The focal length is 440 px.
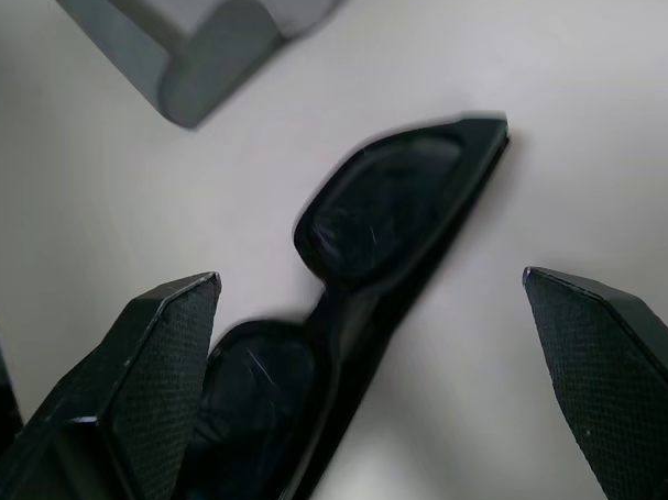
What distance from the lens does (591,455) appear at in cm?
7.5

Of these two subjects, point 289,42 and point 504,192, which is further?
point 289,42

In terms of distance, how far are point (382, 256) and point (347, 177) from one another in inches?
1.32

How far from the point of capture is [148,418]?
0.064 metres

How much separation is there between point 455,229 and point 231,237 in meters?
0.081

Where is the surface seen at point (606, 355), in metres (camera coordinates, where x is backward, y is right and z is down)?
(-0.071, 0.046, 0.018)

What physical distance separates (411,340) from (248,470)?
0.056 metres

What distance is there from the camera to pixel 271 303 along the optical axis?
14.4cm

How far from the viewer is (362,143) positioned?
0.158m

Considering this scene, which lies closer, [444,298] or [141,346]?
[141,346]

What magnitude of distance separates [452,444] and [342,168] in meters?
0.090

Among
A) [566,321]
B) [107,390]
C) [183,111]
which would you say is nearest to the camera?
[107,390]

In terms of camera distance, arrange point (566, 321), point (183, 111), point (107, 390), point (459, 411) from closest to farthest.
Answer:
point (107, 390) < point (566, 321) < point (459, 411) < point (183, 111)

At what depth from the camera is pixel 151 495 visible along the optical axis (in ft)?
0.210

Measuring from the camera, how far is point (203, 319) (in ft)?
0.293

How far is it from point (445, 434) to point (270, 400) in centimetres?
4.7

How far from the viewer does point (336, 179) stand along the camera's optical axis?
0.143 meters

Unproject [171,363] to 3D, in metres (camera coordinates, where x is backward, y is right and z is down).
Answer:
(-0.073, -0.028, 0.019)

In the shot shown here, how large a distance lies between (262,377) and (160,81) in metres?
0.119

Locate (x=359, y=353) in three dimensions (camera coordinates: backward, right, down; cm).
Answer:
(-12.1, 0.7, 2.9)

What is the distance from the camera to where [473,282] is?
126 millimetres

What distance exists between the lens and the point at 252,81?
19.3 cm

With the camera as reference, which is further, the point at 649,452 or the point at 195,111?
the point at 195,111
